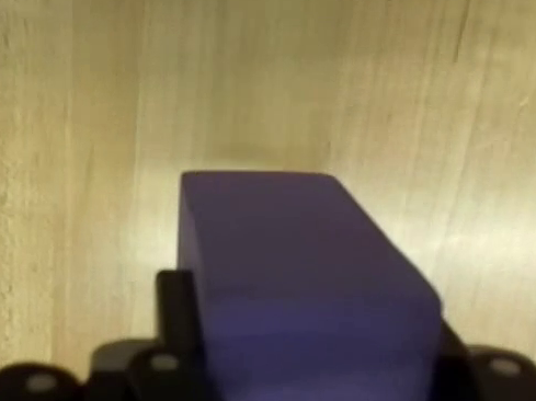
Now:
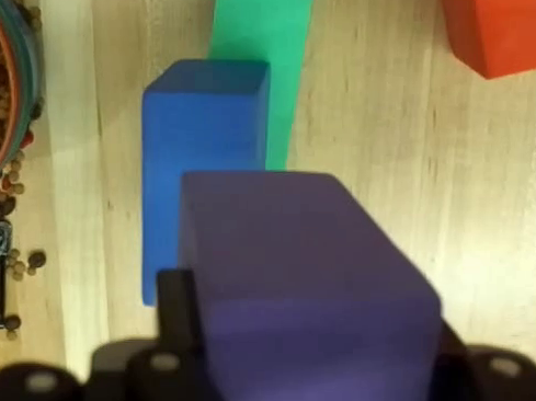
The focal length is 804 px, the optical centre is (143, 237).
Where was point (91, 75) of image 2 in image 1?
out of view
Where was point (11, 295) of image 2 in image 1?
out of view
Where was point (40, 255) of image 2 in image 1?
out of view
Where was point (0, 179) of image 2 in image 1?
out of view
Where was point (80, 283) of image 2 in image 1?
out of view
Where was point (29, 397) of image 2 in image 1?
on the gripper
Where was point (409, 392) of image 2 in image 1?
on the gripper
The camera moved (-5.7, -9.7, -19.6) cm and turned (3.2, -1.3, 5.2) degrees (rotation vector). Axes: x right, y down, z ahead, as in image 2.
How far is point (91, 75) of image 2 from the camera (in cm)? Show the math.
Same point in image 1: out of view, so can't triangulate
Depth: about 40.7 cm
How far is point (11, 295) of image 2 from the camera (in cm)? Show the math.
Same point in image 1: out of view, so can't triangulate
Depth: about 46.2 cm
